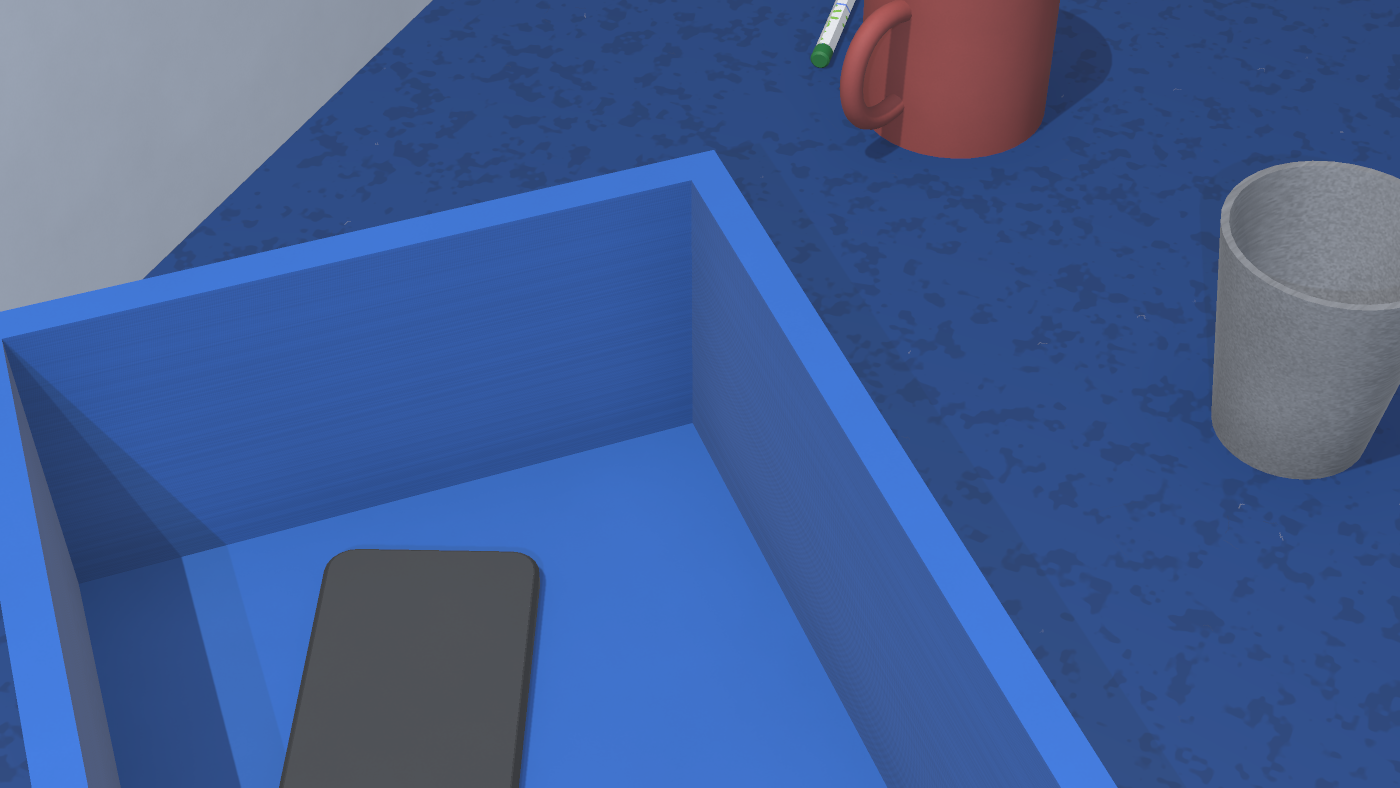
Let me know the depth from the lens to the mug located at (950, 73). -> 88.8 cm
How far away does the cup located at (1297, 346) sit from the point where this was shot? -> 72.0 cm
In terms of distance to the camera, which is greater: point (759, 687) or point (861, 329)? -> Point (861, 329)
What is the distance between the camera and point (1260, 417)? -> 75.7 cm
